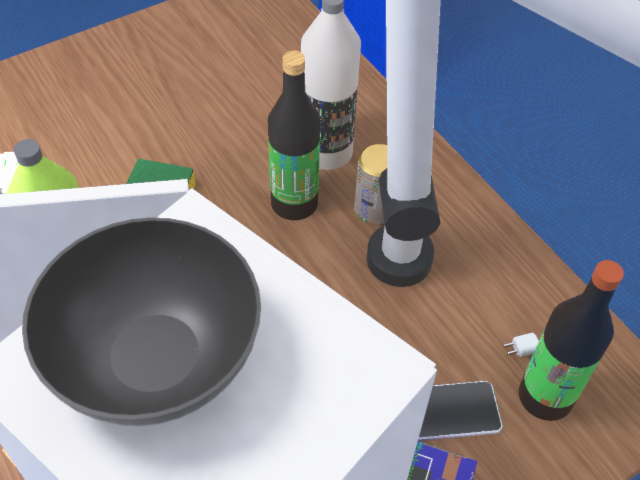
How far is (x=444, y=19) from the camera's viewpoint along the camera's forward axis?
8.571 ft

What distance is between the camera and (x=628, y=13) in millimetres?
878

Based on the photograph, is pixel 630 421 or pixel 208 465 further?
pixel 630 421

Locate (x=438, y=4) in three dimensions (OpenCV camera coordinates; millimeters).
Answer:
(126, -249, 910)

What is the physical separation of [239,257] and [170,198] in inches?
5.95

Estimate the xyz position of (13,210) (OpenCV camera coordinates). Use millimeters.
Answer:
(-261, -25, 732)

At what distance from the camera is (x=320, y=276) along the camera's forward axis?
129.4 cm

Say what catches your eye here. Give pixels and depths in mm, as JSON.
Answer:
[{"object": "bowl", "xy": [142, 320], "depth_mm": 658}]

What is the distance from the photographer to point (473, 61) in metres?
2.502

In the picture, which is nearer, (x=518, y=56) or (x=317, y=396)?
(x=317, y=396)

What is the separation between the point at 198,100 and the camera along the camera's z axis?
1513 mm

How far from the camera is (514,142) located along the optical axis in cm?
231.2

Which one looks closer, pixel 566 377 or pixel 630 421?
pixel 566 377

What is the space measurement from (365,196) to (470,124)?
1.127 metres

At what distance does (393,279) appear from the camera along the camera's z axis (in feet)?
4.162

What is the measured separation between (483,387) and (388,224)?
0.260 meters

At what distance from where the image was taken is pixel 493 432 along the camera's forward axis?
1143 mm

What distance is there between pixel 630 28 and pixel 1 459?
916 millimetres
